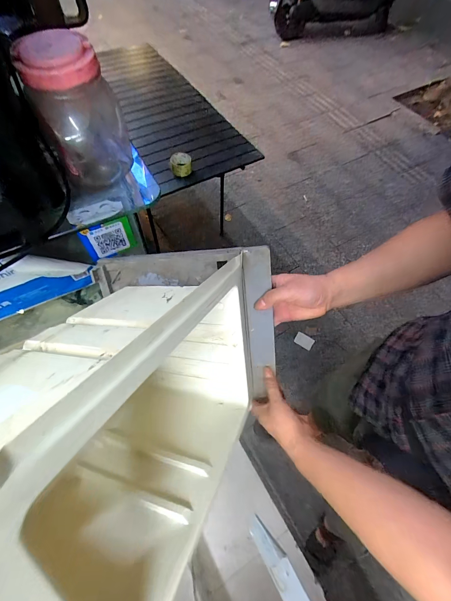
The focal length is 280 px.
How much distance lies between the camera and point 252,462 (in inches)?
46.03

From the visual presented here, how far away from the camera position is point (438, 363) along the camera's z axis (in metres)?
0.329

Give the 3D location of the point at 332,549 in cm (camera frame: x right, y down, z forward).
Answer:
(40.2, 93.8, 104.0)

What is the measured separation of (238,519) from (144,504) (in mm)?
854

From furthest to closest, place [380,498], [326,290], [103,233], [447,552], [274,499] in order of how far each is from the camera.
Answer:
[274,499] → [103,233] → [326,290] → [380,498] → [447,552]

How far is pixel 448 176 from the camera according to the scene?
0.363m

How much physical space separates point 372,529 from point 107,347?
358 millimetres

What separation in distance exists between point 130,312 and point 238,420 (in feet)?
0.855

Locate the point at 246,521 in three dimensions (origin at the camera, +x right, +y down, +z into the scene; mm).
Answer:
(75, 798, 999)

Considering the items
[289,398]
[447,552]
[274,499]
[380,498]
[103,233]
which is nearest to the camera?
[447,552]

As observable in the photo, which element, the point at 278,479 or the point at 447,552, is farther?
the point at 278,479

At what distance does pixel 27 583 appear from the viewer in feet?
0.454

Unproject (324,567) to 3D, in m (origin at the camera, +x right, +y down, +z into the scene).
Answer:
(0.363, 0.978, 1.011)

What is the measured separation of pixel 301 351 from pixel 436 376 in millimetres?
1120

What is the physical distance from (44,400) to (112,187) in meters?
0.409

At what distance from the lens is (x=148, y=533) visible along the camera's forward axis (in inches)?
12.86

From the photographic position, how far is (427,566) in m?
0.267

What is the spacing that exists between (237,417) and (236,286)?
22.8 cm

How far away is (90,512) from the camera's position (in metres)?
0.331

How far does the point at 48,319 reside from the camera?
0.708 metres

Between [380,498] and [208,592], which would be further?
[208,592]

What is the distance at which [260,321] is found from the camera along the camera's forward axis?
0.498 metres

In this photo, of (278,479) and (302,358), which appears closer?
(278,479)
